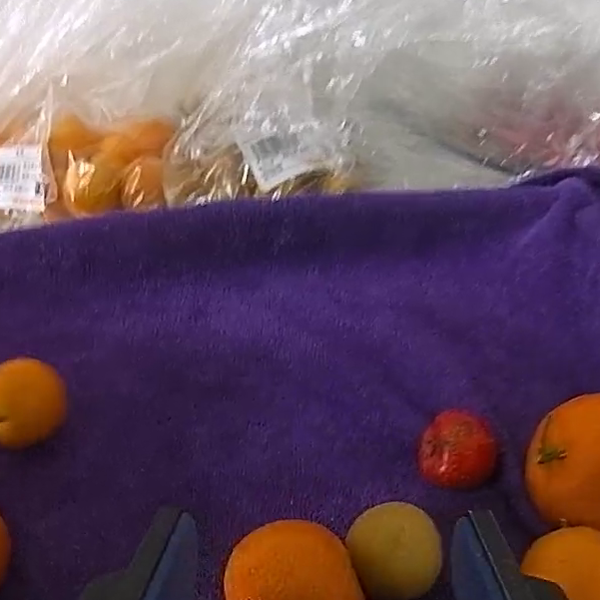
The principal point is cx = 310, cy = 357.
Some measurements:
so where's the stemmed tangerine relative to the camera? x, y, z please, in mm, axes x right, y up, z backward.
72, -26, -152
